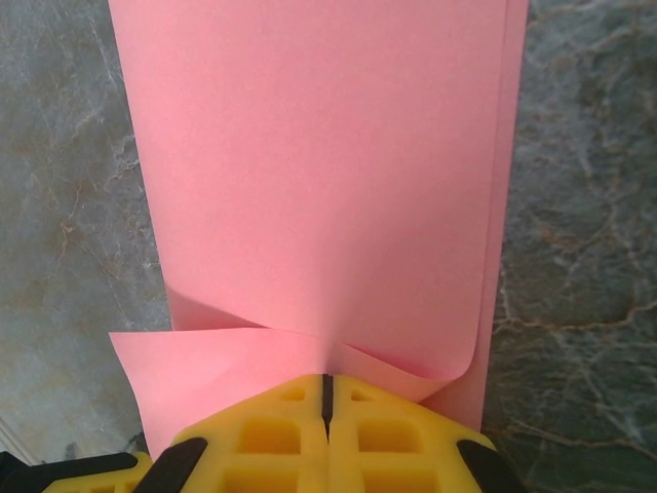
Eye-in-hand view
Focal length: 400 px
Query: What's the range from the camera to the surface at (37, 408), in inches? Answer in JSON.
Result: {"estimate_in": 12.4}
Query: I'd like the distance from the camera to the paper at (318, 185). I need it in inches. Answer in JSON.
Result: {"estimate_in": 3.1}
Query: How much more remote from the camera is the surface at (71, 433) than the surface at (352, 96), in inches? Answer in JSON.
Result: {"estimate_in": 8.0}
